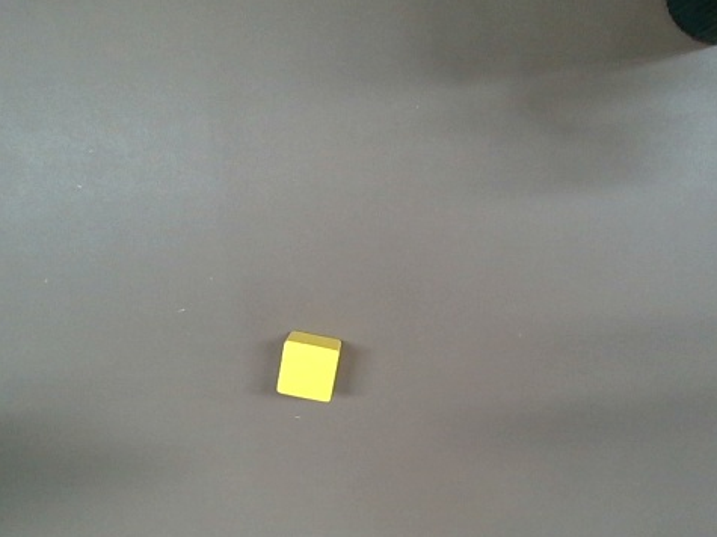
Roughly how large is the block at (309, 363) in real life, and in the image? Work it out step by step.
Physical size ≈ 6.1 cm
Edge pixels: (303, 399), (314, 334)
Size in the image = √((314 - 303)² + (399 - 334)²) = 66 px
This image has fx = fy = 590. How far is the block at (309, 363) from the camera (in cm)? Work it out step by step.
Distance = focal length · physical size / size in the image = 590 · 6.1 / 66 = 54.5 cm
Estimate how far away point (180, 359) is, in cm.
56.9
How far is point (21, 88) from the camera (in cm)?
51.3
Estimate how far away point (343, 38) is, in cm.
50.3
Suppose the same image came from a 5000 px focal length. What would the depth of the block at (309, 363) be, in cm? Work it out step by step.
Distance = focal length · physical size / size in the image = 5000 · 6.1 / 66 = 462.1 cm
